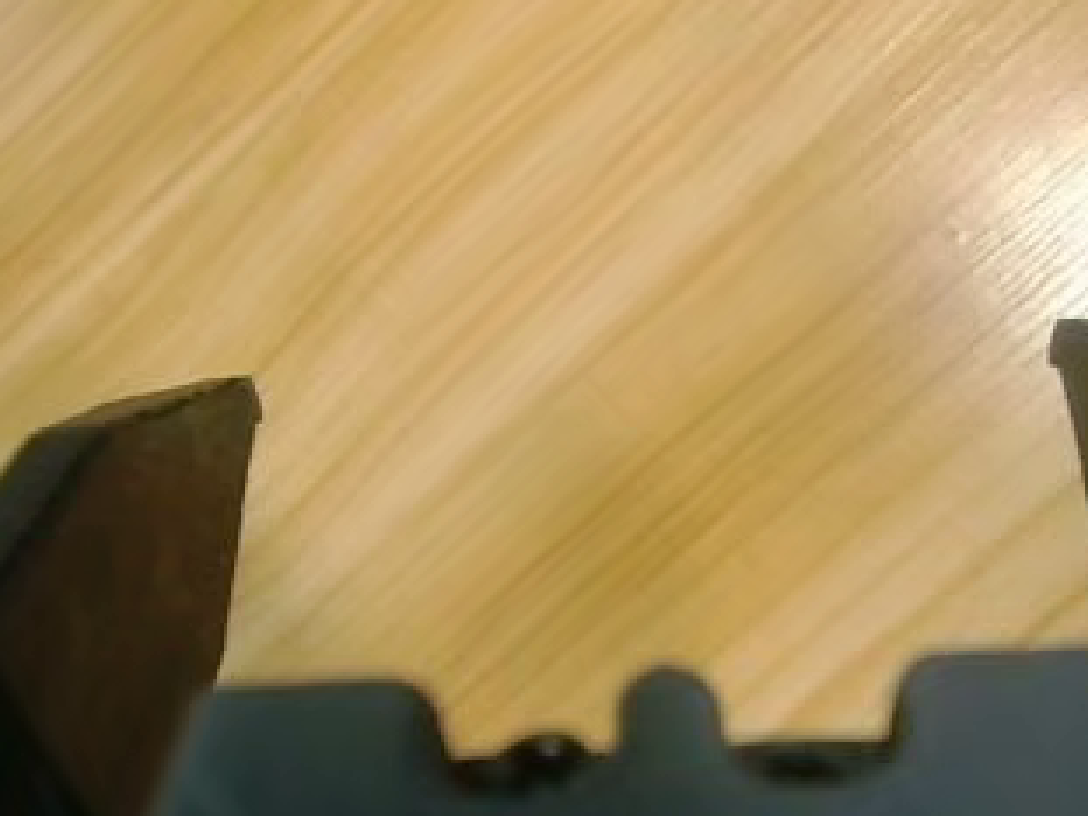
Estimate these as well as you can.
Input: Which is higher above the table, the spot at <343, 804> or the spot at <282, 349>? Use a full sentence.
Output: Of the spot at <343, 804> and the spot at <282, 349>, the spot at <343, 804> is higher.
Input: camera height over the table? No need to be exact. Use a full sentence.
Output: The camera is 9 inches above the table.
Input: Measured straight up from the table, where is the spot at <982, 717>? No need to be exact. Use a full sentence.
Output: Relative to the table, the height of the spot at <982, 717> is 7 inches.
